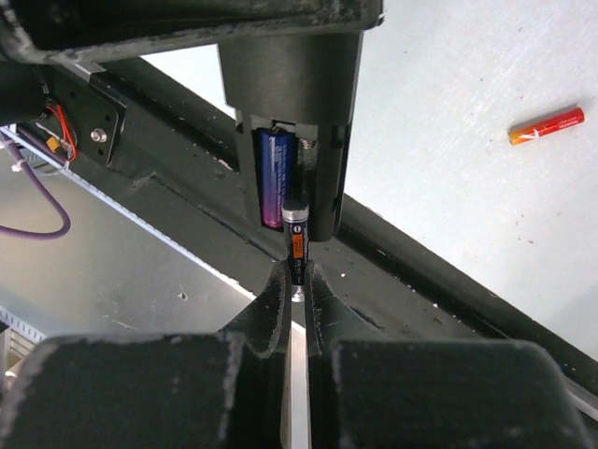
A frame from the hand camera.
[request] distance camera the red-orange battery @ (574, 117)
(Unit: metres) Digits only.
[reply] 0.234
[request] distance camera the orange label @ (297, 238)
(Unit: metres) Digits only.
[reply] 0.136
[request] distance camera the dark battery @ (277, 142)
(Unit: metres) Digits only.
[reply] 0.115
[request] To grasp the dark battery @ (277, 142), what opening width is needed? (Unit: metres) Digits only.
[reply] 0.010
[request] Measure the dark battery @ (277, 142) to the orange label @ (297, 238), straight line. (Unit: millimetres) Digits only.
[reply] 38
